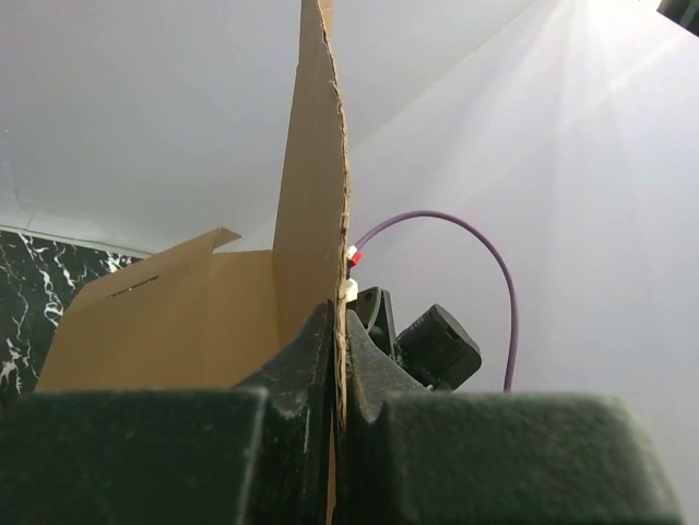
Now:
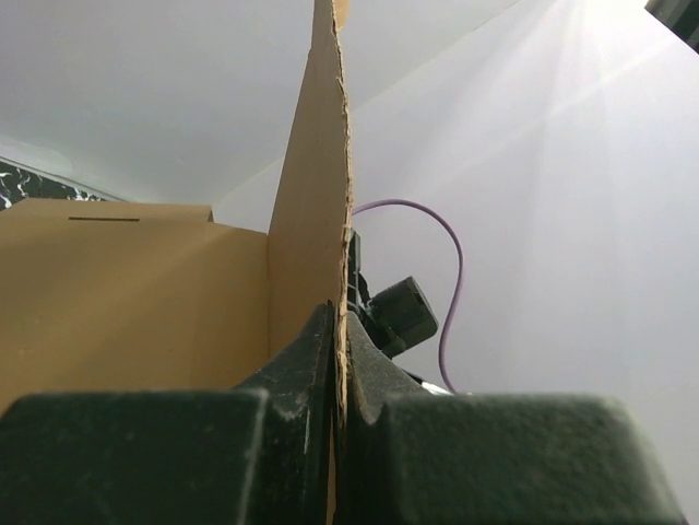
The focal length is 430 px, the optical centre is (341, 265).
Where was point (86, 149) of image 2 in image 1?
[114, 214]
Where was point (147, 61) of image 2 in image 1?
[160, 130]
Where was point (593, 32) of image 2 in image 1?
[597, 38]
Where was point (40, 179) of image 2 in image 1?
[75, 248]
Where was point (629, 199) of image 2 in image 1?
[653, 206]
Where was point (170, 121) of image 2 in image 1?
[188, 179]
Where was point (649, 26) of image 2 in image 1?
[656, 25]
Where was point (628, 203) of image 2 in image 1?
[653, 210]
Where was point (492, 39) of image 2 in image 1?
[493, 58]
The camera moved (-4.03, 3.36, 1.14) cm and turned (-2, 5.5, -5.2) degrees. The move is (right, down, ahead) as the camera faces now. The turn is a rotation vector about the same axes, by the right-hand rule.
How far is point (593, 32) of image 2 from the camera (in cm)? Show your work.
Same point in image 1: (597, 38)
Lens distortion: small
With the camera's turn undone = (597, 38) rotated by (2, -5.5, 5.2) degrees = (567, 53)
Parallax in x = 567 - 593 = -26 px
Pixels from centre = 567 - 341 = 226 px
Depth = (focal length × move right - pixels from centre × move ahead) / parallax = (430 × (-4.03) - 226 × 1.14) / (-26) = (-1732.9 - 257.64) / (-26) = -1990.54 / (-26) = 76.6 cm
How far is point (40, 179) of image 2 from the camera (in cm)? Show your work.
Same point in image 1: (75, 248)
Lens distortion: small
With the camera's turn undone = (75, 248) rotated by (2, -5.5, 5.2) degrees = (17, 204)
Parallax in y = 204 - 179 = 25 px
Pixels from centre = 204 - 265 = -61 px
Depth = (focal length × move down - pixels from centre × move ahead) / parallax = (430 × 3.36 - (-61) × 1.14) / 25 = (1444.8 - (-69.54)) / 25 = 1514.34 / 25 = 60.6 cm
